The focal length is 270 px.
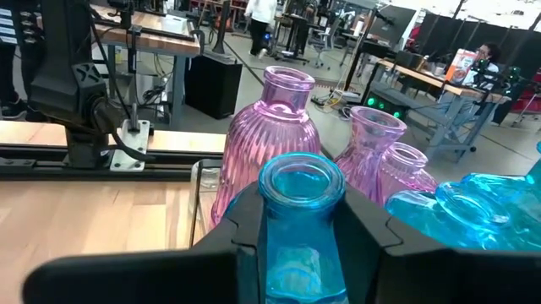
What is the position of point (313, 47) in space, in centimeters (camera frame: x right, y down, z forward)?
(90.7, -211.3, 560.8)

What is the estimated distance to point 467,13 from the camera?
11.458ft

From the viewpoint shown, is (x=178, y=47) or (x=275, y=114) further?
(x=178, y=47)

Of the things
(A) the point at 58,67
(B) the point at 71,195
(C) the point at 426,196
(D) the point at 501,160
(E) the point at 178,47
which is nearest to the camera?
(C) the point at 426,196

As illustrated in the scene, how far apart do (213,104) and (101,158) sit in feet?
7.52

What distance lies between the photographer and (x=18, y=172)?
39.4cm

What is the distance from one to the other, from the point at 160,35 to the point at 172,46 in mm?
116

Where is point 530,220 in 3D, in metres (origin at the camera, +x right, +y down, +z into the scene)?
(0.138, 0.037, 0.144)

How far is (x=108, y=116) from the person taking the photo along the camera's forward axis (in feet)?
1.30

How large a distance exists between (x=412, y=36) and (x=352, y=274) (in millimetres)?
4411

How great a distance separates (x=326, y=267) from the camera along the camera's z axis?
0.10m

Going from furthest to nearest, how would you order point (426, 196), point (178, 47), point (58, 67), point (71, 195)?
point (178, 47) > point (71, 195) > point (58, 67) > point (426, 196)

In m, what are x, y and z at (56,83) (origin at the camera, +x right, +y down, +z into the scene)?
(-0.275, -0.088, 0.352)

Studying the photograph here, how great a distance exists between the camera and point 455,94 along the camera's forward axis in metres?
2.60

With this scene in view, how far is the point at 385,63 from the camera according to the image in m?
3.31

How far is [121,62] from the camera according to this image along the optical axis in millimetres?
2900

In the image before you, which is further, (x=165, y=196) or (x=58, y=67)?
(x=165, y=196)

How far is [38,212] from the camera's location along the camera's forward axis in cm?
36.2

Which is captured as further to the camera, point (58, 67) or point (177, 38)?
point (177, 38)

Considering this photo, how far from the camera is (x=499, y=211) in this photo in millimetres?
146

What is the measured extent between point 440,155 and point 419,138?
0.30 meters

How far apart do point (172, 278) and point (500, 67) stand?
3591mm

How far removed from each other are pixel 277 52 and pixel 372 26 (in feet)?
7.34
